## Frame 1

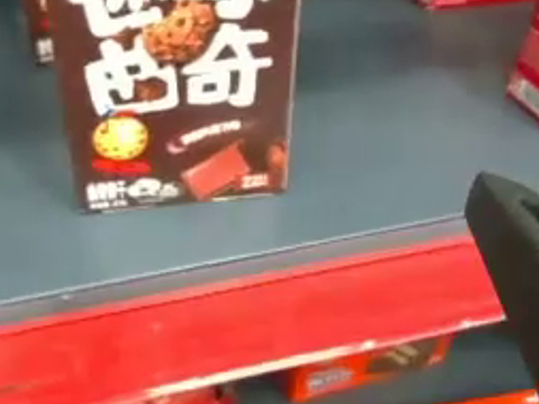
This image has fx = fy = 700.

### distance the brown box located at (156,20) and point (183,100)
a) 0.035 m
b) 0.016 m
a) 0.035 m

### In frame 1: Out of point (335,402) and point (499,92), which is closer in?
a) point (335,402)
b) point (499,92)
b) point (499,92)

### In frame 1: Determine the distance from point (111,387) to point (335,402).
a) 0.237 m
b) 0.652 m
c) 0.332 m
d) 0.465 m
d) 0.465 m

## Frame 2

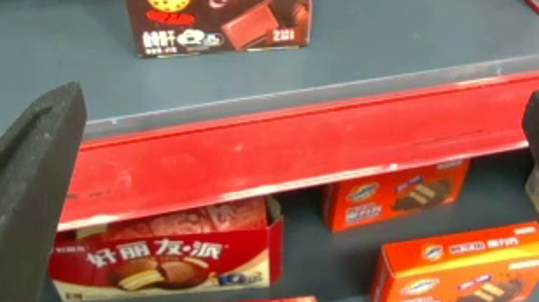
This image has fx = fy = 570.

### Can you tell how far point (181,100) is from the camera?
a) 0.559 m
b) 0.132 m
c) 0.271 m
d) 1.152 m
c) 0.271 m

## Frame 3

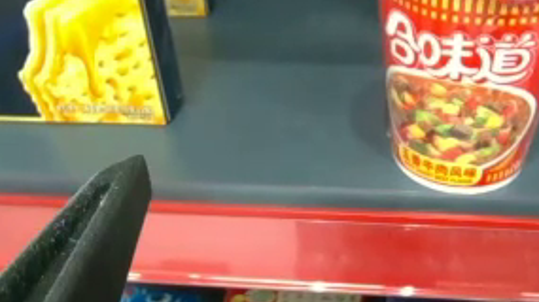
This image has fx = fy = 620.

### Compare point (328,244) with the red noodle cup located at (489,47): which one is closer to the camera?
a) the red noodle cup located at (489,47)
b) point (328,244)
a) the red noodle cup located at (489,47)

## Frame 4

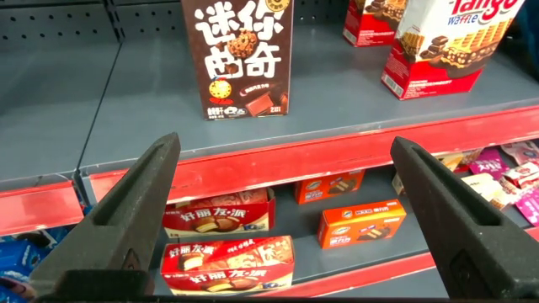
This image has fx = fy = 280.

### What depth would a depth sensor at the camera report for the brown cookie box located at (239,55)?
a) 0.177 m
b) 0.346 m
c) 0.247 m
c) 0.247 m

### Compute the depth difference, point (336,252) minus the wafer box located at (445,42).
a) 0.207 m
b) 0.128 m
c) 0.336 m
c) 0.336 m

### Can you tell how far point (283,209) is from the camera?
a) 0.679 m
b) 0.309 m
a) 0.679 m

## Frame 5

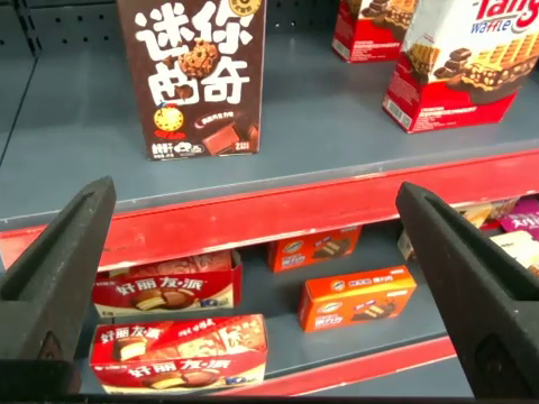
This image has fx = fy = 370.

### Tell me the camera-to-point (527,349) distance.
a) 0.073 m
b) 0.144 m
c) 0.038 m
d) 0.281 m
a) 0.073 m

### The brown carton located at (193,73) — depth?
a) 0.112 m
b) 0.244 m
b) 0.244 m

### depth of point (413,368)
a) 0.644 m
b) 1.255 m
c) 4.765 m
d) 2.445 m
a) 0.644 m

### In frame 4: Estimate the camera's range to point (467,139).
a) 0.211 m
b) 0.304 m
b) 0.304 m

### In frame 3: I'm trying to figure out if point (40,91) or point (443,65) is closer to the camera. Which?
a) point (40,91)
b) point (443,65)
b) point (443,65)

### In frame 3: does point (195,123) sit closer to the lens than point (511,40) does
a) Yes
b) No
b) No

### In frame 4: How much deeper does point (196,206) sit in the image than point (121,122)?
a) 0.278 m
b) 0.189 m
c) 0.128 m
a) 0.278 m

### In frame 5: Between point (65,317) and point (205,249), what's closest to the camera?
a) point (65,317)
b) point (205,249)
a) point (65,317)

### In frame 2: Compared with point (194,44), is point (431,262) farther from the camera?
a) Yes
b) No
a) Yes

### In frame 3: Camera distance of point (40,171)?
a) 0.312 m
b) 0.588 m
a) 0.312 m

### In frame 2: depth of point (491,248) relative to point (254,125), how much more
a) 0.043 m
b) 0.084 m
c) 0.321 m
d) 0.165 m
c) 0.321 m

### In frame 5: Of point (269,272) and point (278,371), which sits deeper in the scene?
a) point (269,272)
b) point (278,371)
a) point (269,272)

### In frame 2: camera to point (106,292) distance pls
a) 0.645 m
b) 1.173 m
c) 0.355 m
a) 0.645 m

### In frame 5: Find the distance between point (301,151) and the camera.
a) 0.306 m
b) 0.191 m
a) 0.306 m

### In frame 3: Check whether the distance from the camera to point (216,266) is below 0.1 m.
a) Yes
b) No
b) No

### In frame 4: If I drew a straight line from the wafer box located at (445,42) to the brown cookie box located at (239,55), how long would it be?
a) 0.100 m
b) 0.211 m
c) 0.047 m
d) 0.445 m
b) 0.211 m

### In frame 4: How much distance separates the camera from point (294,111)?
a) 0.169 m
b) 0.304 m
b) 0.304 m

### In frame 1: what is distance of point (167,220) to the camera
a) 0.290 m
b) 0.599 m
a) 0.290 m

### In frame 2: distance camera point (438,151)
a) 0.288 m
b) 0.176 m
a) 0.288 m

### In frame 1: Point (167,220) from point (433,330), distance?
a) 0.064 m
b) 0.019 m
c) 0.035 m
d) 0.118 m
d) 0.118 m

